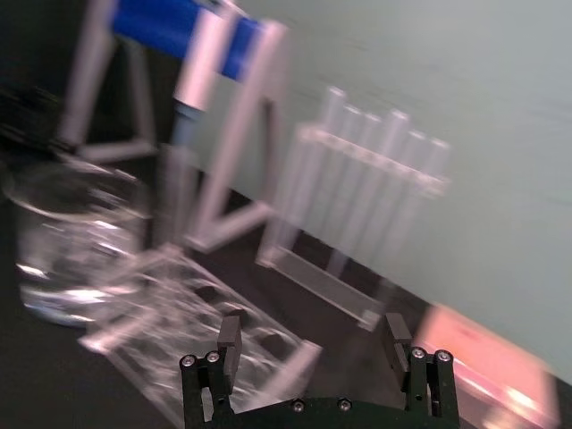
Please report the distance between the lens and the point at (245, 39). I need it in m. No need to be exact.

0.41 meters

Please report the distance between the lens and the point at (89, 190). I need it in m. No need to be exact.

0.33 meters

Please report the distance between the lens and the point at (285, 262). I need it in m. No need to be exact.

0.47 meters

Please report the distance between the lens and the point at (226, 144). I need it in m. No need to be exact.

0.42 meters

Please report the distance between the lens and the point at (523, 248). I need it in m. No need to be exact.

0.66 meters

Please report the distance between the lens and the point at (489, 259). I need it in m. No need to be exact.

0.69 meters

